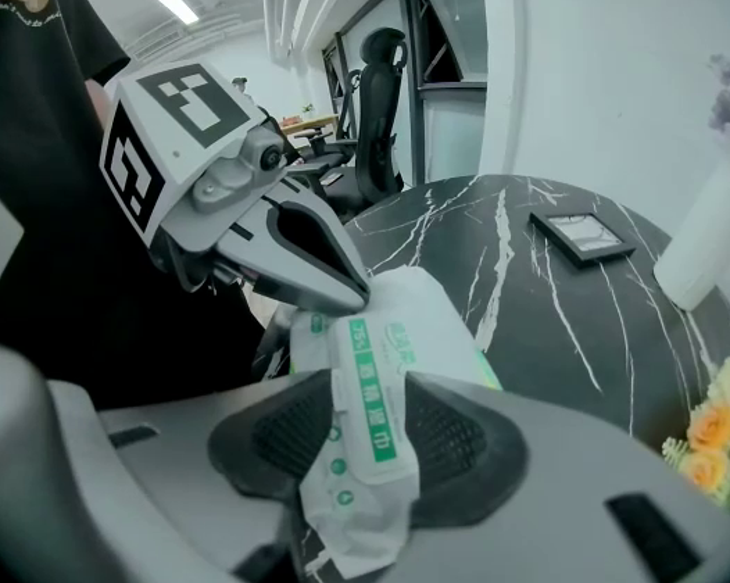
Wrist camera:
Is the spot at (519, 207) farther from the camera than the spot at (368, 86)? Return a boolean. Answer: False
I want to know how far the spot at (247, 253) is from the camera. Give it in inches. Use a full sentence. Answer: In this image, the depth of the spot at (247, 253) is roughly 4.2 inches.
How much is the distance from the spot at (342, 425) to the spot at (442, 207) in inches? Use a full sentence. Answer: The distance of the spot at (342, 425) from the spot at (442, 207) is about 12.7 inches.
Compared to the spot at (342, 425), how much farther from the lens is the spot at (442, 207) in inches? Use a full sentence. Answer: Behind the spot at (342, 425), at a greater camera distance, sits the spot at (442, 207), by 7.5 inches.
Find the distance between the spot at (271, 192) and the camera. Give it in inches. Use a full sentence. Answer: Seen from the camera, the spot at (271, 192) lies at a depth of 5.1 inches.
